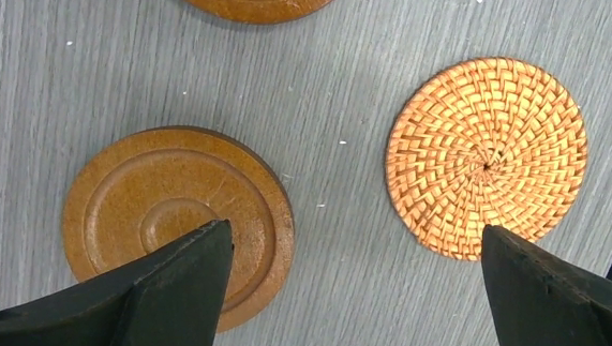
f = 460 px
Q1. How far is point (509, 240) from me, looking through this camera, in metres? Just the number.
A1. 0.119

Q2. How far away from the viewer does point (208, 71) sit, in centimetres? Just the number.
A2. 22.3

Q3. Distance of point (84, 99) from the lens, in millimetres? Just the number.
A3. 227

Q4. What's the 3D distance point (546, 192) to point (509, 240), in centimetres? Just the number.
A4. 13.5

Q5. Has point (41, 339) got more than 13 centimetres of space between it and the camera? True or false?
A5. False

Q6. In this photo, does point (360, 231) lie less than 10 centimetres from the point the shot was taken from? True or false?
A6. False

